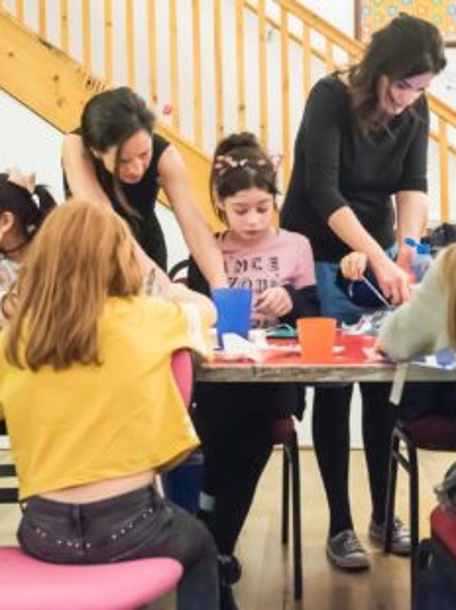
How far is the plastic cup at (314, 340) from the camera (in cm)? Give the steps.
Edge pixels: (316, 317), (316, 363)
Physical size ~ 8.4 cm
Size in pixels = 363 - 317 = 46 px
Focal length ~ 890 px
Depth = focal length * physical size / size in pixels = 890 * 8.4 / 46 = 162.5 cm
